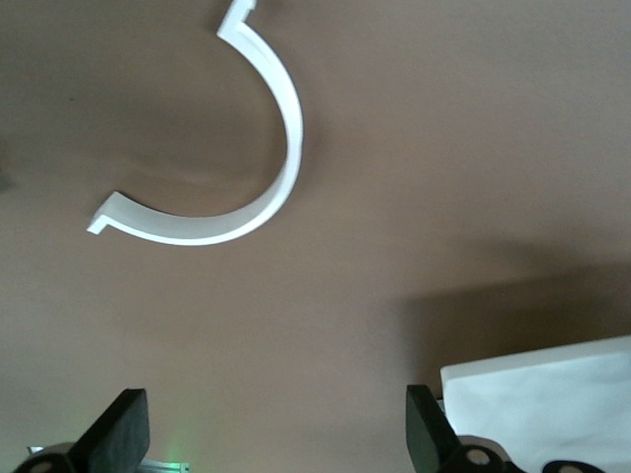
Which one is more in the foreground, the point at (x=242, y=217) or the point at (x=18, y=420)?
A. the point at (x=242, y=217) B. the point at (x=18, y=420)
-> A.
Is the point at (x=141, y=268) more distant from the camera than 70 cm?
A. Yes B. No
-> B.
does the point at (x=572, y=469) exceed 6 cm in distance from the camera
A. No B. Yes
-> B.
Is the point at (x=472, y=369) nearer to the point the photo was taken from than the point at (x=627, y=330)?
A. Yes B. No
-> A.
